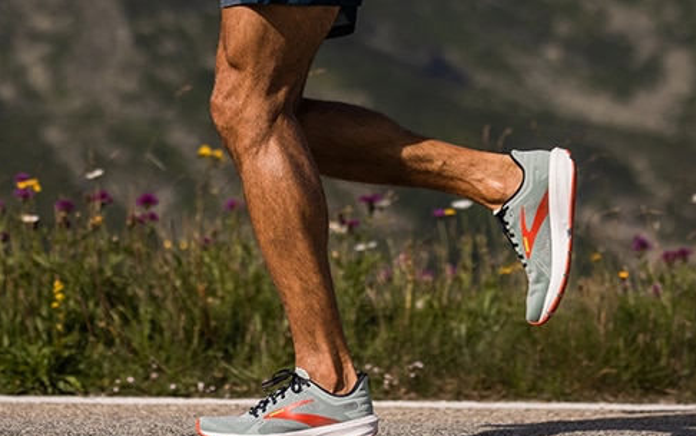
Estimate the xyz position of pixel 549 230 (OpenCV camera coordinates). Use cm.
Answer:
(52, 3, 381)

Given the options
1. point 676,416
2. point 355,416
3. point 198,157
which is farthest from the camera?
point 198,157

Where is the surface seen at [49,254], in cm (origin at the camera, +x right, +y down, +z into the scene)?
(-125, 15, 608)

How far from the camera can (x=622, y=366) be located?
5546 mm

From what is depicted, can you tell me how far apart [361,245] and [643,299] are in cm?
129

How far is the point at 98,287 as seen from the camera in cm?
582

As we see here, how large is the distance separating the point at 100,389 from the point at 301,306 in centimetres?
203

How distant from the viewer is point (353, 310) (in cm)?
586

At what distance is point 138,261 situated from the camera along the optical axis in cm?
607

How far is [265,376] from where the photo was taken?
5.43 m

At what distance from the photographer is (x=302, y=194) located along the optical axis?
3.63m

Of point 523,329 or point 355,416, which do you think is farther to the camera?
point 523,329

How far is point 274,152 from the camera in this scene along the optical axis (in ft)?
11.9

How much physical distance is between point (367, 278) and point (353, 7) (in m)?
2.45

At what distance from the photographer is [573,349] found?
220 inches

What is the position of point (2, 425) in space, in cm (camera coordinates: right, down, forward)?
(-99, 59, 418)

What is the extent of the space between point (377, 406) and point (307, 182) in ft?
5.11

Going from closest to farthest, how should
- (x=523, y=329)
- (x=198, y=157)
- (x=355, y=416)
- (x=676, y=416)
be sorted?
(x=355, y=416) → (x=676, y=416) → (x=523, y=329) → (x=198, y=157)

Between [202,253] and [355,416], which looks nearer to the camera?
[355,416]

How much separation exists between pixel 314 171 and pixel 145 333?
6.92 ft

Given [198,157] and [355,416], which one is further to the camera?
[198,157]

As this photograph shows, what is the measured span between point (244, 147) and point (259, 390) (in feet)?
6.43

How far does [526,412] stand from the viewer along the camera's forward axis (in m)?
4.89
